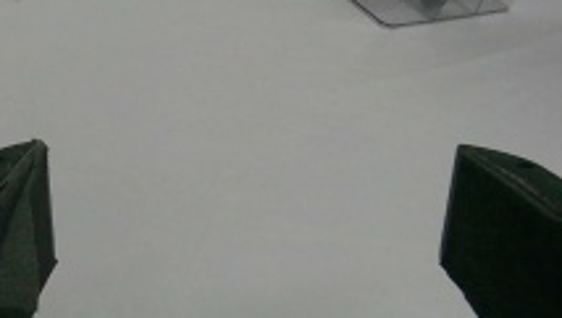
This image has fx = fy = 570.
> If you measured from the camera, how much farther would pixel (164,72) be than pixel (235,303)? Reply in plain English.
90 mm.
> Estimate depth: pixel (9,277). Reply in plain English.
It's about 76 mm away.
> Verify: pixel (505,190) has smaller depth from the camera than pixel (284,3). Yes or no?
yes
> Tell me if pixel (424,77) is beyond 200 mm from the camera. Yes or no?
yes
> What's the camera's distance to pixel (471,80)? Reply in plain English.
358 mm, roughly.
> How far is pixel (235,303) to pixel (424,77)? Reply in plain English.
The distance is about 203 mm.
